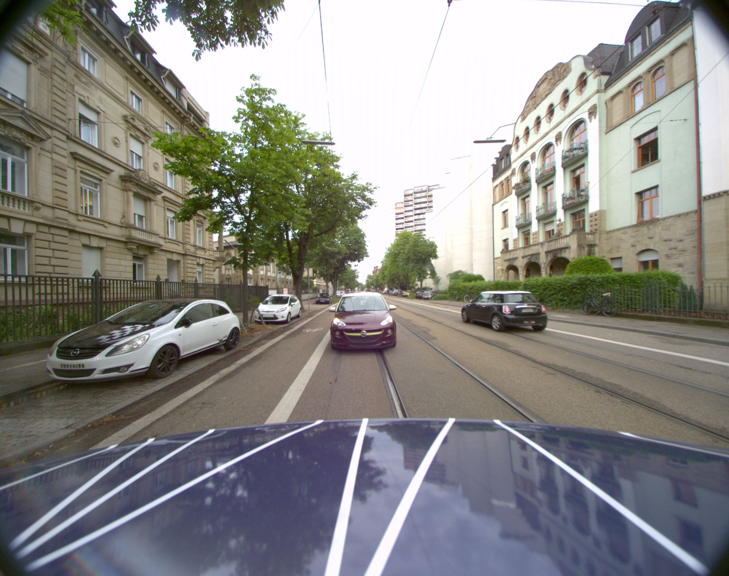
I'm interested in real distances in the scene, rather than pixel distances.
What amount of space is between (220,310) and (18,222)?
11.7 m

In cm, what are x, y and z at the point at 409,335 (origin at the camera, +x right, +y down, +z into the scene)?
(151, 156, 892)

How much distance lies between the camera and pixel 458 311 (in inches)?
703

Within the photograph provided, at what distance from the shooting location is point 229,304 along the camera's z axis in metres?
17.1

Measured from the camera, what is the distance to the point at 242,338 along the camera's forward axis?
888cm

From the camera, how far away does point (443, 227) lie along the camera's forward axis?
60.6 m

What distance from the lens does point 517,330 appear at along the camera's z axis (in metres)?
7.69

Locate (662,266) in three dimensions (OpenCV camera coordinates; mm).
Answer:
(17083, -1395, 14740)

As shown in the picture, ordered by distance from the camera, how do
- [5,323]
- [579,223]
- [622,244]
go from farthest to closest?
[579,223]
[622,244]
[5,323]

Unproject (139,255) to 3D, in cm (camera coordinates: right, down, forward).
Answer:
(-1490, -231, 1682)

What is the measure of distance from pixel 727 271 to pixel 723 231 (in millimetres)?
1937

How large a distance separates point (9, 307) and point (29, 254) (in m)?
8.01

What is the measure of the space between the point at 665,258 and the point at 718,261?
2319 millimetres

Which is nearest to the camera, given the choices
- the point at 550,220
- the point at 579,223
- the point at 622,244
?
the point at 622,244

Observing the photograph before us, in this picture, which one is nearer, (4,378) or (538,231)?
(4,378)

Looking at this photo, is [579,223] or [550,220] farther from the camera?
[550,220]

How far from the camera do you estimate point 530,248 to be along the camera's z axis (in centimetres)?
2307

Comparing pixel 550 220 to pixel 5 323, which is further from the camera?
pixel 550 220

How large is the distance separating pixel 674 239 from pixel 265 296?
28.0 meters

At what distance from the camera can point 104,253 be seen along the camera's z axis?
47.8 ft

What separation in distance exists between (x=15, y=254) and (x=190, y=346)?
1466cm

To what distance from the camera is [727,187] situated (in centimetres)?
1205

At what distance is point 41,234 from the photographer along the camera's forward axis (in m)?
11.5
